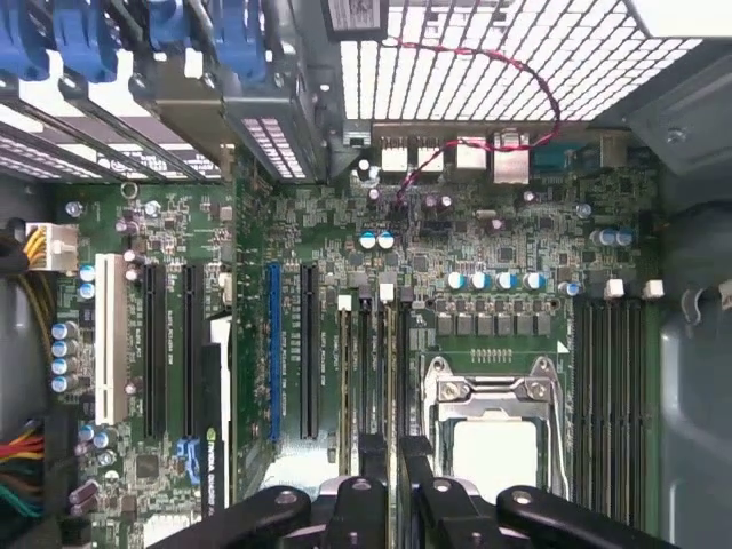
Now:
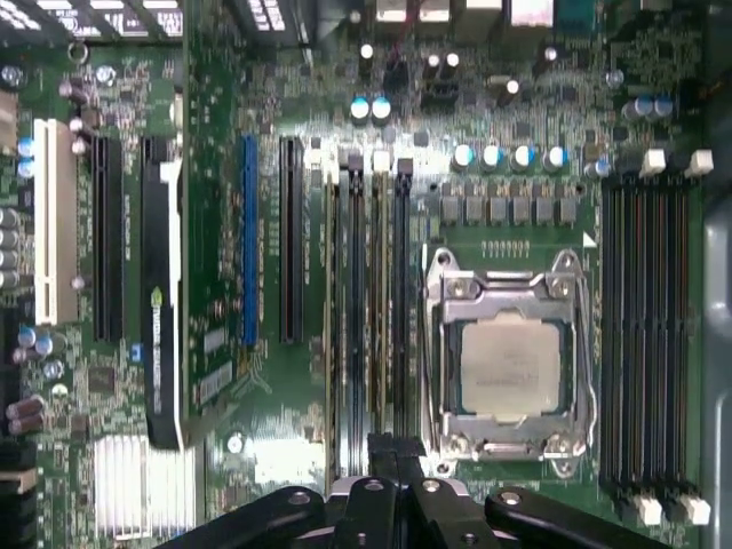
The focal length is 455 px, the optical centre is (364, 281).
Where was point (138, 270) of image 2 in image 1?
[182, 377]
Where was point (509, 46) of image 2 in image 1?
[494, 189]
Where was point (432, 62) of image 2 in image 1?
[430, 203]
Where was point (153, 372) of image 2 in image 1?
[208, 492]
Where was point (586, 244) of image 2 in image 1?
[560, 350]
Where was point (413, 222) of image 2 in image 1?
[413, 333]
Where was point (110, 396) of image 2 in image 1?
[155, 480]
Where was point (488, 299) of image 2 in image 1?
[476, 400]
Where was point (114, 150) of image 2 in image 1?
[160, 273]
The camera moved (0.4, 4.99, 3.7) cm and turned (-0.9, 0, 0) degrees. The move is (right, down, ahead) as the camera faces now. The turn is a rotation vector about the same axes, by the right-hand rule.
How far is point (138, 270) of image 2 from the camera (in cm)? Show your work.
Same point in image 1: (182, 377)
Lens distortion: small
Without the rotation = (182, 377) rotated by (0.9, 0, 0) degrees = (183, 370)
Shift in y = 370 - 270 = 100 px
Pixels from centre = 370 - 281 = 89 px
Depth = (focal length * move down - pixels from centre * move ahead) / shift = (455 * 4.99 - 89 * 3.7) / 100 = (2270.45 - 329.3) / 100 = 1941.15 / 100 = 19.4 cm
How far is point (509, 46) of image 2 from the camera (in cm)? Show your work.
Same point in image 1: (494, 189)
Lens distortion: small
Without the rotation = (494, 189) rotated by (0.9, 0, 0) degrees = (494, 182)
Shift in y = 182 - 46 = 136 px
Pixels from centre = 182 - 281 = -99 px
Depth = (focal length * move down - pixels from centre * move ahead) / shift = (455 * 4.99 - (-99) * 3.7) / 136 = (2270.45 - (-366.3)) / 136 = 2636.75 / 136 = 19.4 cm
